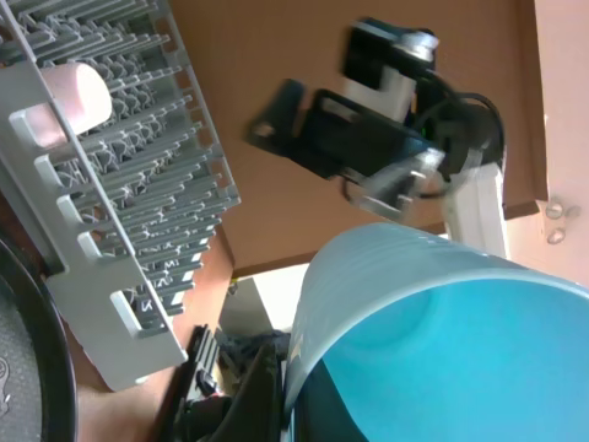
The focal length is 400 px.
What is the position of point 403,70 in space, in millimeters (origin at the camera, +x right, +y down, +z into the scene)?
(83, -114, 303)

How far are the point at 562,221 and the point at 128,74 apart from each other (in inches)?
143.80

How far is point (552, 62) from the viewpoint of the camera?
110.03 inches

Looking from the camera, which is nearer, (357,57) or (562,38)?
(357,57)

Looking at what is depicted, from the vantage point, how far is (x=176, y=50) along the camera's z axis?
2.485 feet

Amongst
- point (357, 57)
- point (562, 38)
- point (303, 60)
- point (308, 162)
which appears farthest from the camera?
point (562, 38)

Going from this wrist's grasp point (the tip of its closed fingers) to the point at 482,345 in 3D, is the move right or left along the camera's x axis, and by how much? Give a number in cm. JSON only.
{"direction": "right", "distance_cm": 5.7}

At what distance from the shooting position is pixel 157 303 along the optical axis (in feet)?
1.369

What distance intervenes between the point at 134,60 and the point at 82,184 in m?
0.393

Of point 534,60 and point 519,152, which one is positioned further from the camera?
point 519,152

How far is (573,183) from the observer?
316.2cm

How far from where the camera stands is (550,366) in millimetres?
99

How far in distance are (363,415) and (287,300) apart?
2802 millimetres

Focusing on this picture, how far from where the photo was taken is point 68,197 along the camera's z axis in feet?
1.224

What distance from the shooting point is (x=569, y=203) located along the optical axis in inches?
127.29

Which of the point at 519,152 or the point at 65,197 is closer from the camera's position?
the point at 65,197

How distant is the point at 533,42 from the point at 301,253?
71.2cm

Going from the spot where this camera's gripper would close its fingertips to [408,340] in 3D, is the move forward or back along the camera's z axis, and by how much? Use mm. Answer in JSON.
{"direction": "forward", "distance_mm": 38}

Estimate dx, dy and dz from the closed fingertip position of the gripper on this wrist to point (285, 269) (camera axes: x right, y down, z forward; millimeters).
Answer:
(-24, 96, 978)

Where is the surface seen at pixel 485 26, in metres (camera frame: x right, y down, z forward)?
(0.402, -0.410, 0.836)

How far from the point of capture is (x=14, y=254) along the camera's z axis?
1.155ft

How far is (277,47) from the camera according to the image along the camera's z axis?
81.5 cm

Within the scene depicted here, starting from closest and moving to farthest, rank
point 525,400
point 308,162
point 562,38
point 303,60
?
1. point 525,400
2. point 308,162
3. point 303,60
4. point 562,38

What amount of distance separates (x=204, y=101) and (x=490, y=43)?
2.029ft

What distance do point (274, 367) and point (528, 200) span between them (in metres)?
1.106

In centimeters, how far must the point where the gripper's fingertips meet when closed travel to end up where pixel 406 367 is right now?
5.3

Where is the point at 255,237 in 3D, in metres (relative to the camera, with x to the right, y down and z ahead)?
(-0.100, 0.043, 1.030)
